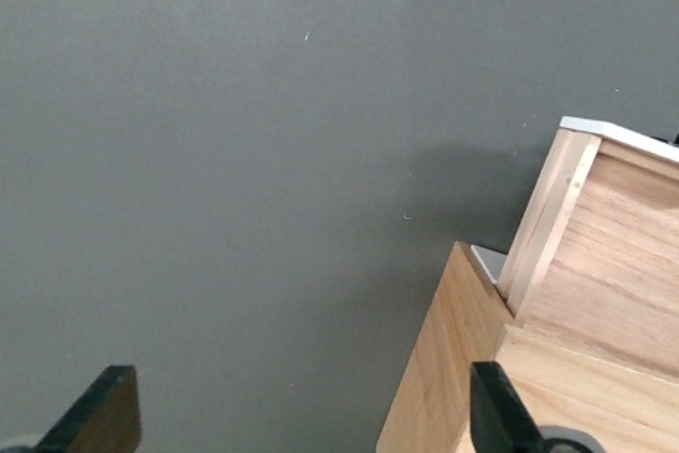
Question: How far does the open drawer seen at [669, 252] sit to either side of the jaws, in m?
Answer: Roughly 0.275 m to the right.

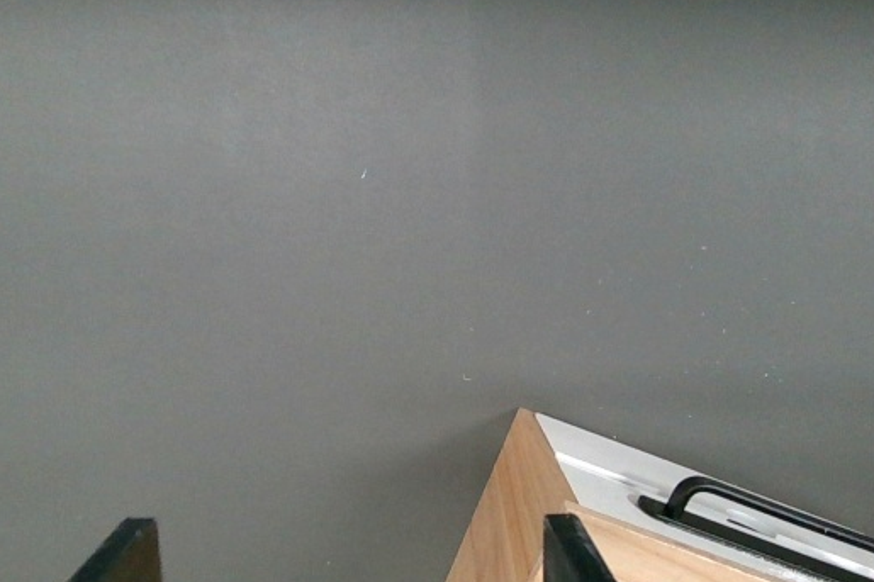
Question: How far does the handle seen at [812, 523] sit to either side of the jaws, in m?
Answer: Roughly 0.296 m to the right.

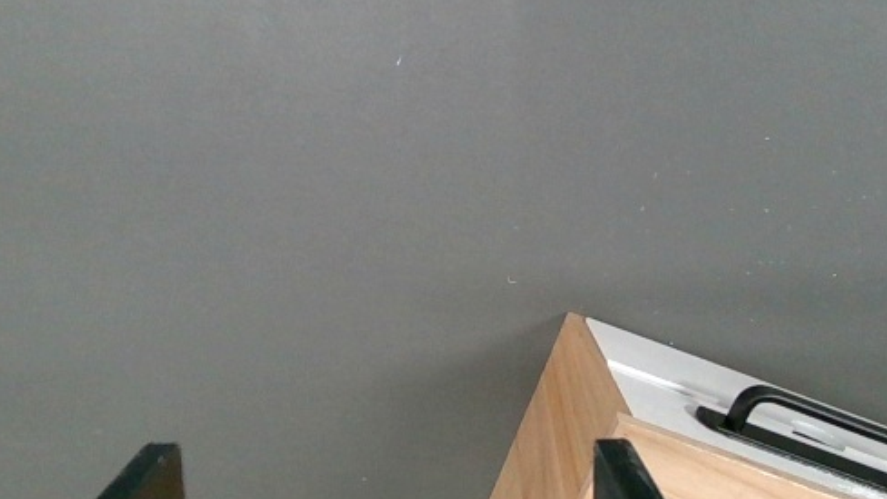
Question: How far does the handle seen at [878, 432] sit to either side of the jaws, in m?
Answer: Roughly 0.293 m to the right.

